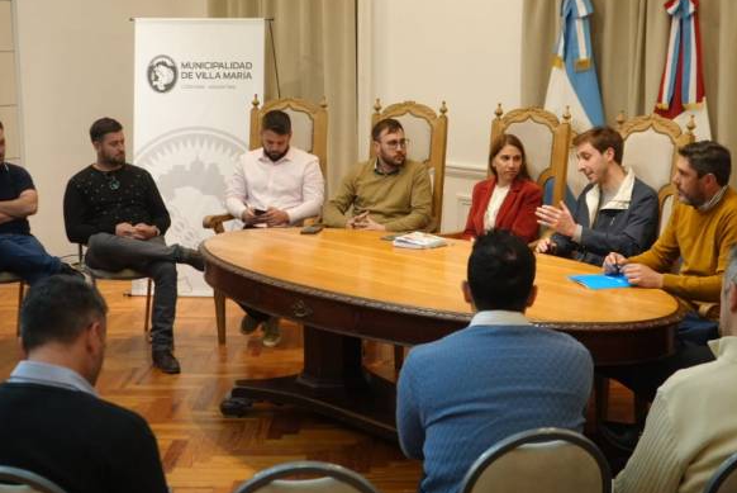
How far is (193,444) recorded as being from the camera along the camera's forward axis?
4323 mm

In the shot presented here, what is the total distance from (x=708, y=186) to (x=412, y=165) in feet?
6.42

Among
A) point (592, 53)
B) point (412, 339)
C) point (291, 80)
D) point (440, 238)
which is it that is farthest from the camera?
point (291, 80)

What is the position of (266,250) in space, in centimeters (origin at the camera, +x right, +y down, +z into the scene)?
(-43, 2, 456)

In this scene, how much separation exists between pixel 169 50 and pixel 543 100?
2396mm

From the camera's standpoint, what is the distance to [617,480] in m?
2.47

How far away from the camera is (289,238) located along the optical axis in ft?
15.9

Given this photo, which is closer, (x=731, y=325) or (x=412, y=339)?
(x=731, y=325)

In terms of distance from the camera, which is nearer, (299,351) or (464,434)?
(464,434)

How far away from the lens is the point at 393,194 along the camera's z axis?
5679mm

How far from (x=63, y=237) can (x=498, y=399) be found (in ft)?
19.7

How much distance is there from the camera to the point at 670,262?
4390 mm

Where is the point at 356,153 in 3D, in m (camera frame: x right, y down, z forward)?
(-0.08, -0.62, 7.23)

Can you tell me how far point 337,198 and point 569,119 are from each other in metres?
1.31

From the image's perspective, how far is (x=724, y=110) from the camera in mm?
5399

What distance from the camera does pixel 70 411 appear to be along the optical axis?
2.12 metres

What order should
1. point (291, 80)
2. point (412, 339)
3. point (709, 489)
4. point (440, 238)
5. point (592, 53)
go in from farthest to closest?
point (291, 80) > point (592, 53) > point (440, 238) > point (412, 339) > point (709, 489)

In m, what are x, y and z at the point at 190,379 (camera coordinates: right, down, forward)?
(-0.83, 0.62, 5.12)

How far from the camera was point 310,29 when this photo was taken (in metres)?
7.27

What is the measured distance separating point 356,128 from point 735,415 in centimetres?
516

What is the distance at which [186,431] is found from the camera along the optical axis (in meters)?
4.46

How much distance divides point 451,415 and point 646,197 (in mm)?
2678

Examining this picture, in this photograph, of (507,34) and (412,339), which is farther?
(507,34)
